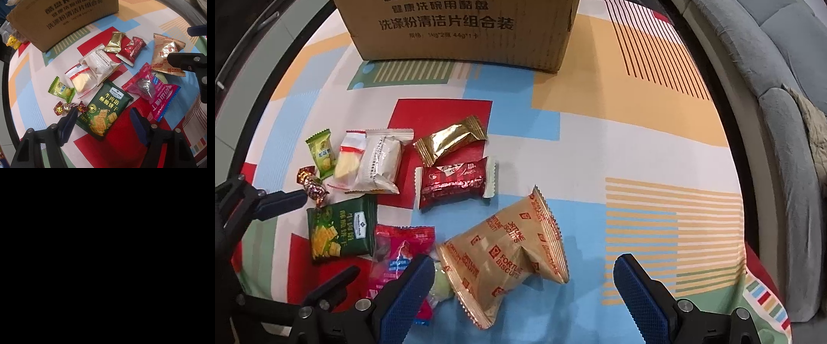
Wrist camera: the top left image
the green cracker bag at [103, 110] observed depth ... 123 mm
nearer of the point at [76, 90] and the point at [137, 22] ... the point at [76, 90]
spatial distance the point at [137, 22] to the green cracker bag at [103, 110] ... 208 mm
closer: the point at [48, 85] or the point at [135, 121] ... the point at [135, 121]
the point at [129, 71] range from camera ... 142 mm
